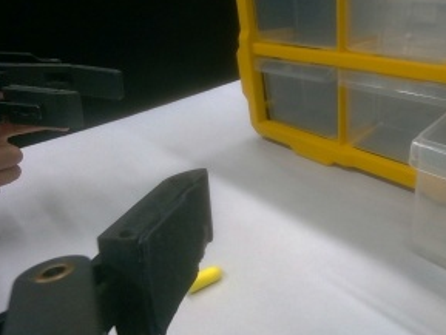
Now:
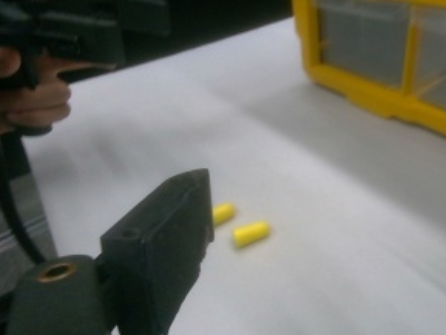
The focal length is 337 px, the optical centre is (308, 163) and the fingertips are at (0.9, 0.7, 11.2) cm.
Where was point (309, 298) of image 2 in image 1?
[259, 333]
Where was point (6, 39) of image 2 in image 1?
out of view
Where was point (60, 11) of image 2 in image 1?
[17, 81]
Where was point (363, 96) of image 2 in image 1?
[306, 146]
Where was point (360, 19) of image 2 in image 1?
[299, 80]
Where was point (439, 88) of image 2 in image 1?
[371, 136]
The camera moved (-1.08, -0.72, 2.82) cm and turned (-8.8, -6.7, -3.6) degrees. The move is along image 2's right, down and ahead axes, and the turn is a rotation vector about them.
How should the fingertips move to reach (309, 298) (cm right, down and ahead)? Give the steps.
Match in image 1: (259, 333)
Lens distortion: small
Corrected for the turn = (259, 333) rotated by (8.8, 6.7, 3.6) degrees = (292, 269)
Disparity in y = 269 - 298 = -29 px
Pixels from centre = 269 - 163 = 106 px
Depth = (focal length × move down - pixels from centre × move ahead) / disparity = (337 × (-0.72) - 106 × 2.82) / (-29) = (-242.64 - 298.92) / (-29) = -541.56 / (-29) = 18.7 cm
Right of the camera = (x - centre x) × depth / focal length = (309 - 308) × 18.7 / 337 = 0.1 cm
Down from the camera = (y - centre y) × depth / focal length = (298 - 163) × 18.7 / 337 = 7.5 cm
From the fingertips = (right, down, depth) - fingertips = (0.1, 7.5, 18.7) - (0.9, 0.7, 11.2) = (-0.8, 6.8, 7.5) cm
Between the fingers? no
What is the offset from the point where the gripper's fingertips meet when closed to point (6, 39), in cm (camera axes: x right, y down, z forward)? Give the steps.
Match in image 1: out of view, so can't triangulate
Depth by eye ≈ 17.7 cm
Right of the camera ≈ -16.0 cm
Down from the camera ≈ -6.6 cm
From the fingertips = (right, down, depth) - fingertips = (-16.0, -6.6, 17.7) - (0.9, 0.7, 11.2) = (-16.9, -7.3, 6.5) cm
Between the fingers? no
